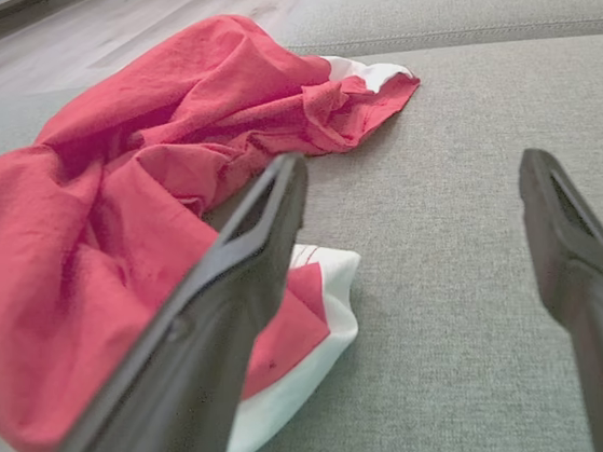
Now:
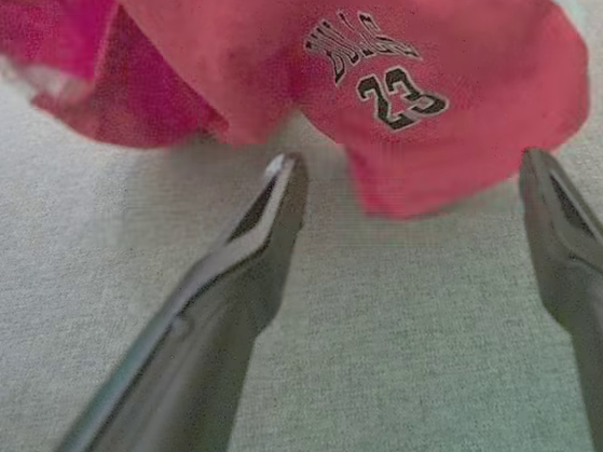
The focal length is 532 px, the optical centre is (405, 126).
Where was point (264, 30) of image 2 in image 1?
moved
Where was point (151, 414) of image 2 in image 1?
on the gripper
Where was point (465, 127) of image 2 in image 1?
moved
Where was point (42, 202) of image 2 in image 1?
hidden
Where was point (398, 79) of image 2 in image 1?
moved
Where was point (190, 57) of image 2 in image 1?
moved
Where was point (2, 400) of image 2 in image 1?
hidden
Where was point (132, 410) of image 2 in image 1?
on the gripper
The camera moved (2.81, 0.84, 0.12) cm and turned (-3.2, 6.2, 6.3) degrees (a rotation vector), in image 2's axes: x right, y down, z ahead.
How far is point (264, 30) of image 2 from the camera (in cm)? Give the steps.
Same point in image 1: it moved, so can't triangulate
Depth ≈ 17.0 cm
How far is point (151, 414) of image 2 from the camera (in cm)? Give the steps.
Same point in image 1: it moves with the camera, so can't triangulate
Depth ≈ 6.3 cm
